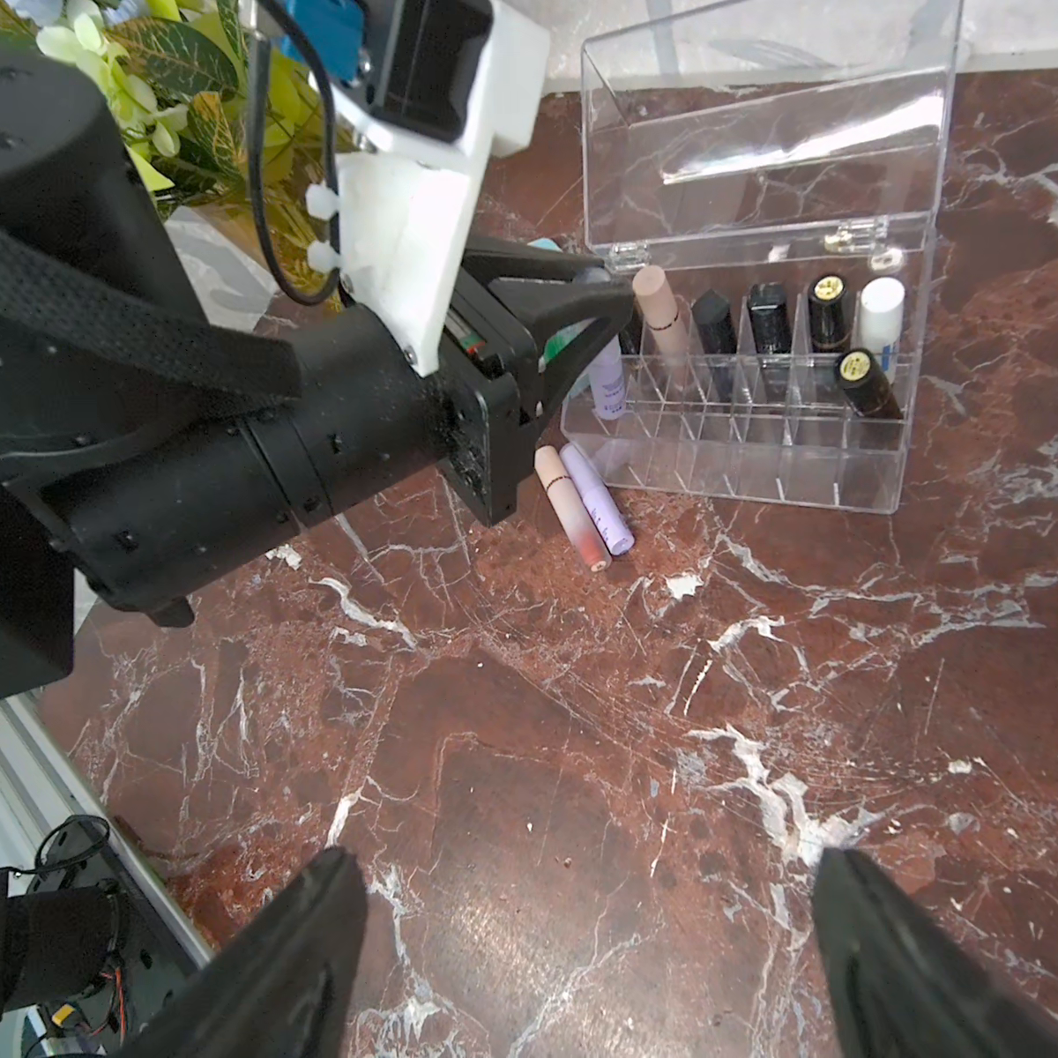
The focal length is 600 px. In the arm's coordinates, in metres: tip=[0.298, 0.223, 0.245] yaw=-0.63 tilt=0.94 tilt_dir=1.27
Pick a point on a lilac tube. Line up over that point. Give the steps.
Lilac tube: pixel (596, 497)
Where the gripper would land: (777, 829)
Error right in the picture ≈ -0.090 m
Error up in the picture ≈ 0.178 m
Picture right, in the arm's axes = (cos(yaw), sin(yaw)) = (cos(-0.63), sin(-0.63)) = (0.808, -0.589)
Picture up, in the arm's axes = (-sin(yaw), cos(yaw)) = (0.589, 0.808)
Move = error right × picture right + error up × picture up = -0.090 × (0.808, -0.589) + 0.178 × (0.589, 0.808) = (0.032, 0.197) m
New position = tip + move = (0.298, 0.223) + (0.032, 0.197) = (0.330, 0.420) m
Length of the move = √(0.032² + 0.197²) = 0.200 m
Lined up before the move (within 0.02 m)? 0.200 ≥ 0.02, so no
